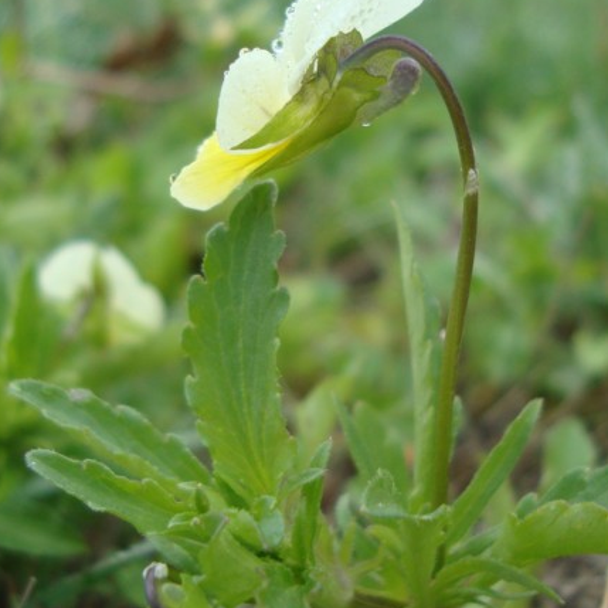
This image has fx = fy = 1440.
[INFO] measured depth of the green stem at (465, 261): 3.3 in
